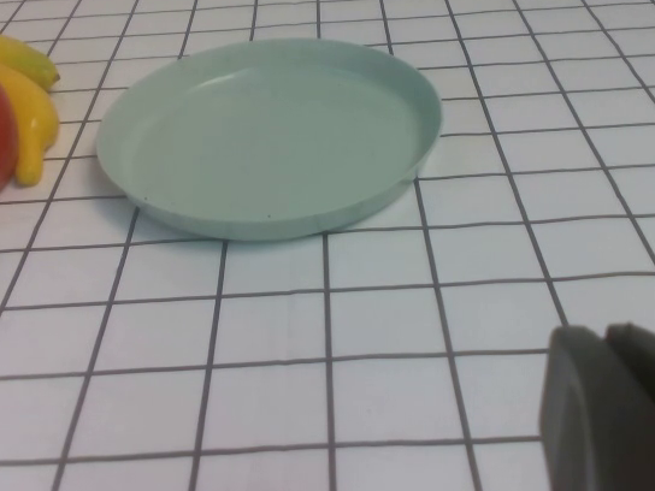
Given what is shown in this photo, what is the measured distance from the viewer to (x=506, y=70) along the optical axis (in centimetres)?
47.1

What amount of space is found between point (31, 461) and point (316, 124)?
239mm

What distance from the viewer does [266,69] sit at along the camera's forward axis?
47.1cm

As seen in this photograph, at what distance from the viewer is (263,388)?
0.282 meters

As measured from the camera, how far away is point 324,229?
1.131 feet

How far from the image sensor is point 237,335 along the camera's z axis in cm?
30.4

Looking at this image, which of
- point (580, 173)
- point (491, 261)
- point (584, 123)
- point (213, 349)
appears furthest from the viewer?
point (584, 123)

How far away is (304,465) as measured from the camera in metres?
0.255

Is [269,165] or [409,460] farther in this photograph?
[269,165]

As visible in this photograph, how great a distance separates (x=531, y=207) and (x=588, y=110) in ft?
0.342

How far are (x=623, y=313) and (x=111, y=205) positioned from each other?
0.249 meters

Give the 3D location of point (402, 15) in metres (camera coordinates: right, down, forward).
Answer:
(0.056, -0.171, 0.546)

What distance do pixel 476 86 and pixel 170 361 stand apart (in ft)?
0.885

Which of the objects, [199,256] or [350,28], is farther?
[350,28]

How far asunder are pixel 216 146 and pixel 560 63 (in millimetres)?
231

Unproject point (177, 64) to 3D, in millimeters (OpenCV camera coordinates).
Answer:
(-92, -112, 453)

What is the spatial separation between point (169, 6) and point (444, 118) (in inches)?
10.71

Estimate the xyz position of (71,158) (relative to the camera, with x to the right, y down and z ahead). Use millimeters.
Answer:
(-144, -49, 414)

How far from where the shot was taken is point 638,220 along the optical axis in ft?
1.151

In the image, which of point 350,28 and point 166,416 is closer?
point 166,416

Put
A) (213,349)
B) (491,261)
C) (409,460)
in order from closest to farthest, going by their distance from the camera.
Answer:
(409,460) < (213,349) < (491,261)

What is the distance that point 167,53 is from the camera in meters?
0.516

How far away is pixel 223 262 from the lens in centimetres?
33.9
